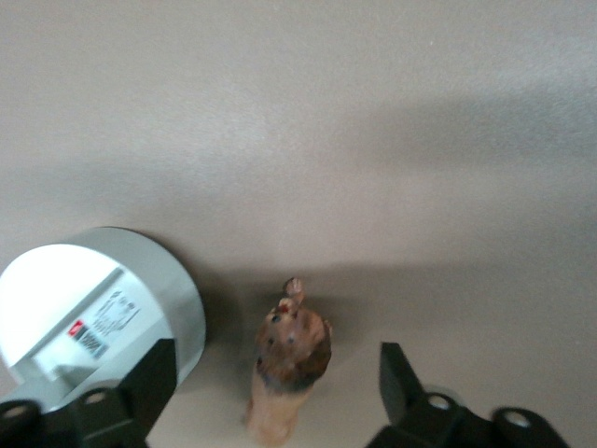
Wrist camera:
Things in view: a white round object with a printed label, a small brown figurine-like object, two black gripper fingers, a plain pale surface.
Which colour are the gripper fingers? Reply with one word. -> Black
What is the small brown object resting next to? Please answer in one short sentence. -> It is next to a white round object with a label on it.
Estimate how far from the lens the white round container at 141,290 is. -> 19.0 cm.
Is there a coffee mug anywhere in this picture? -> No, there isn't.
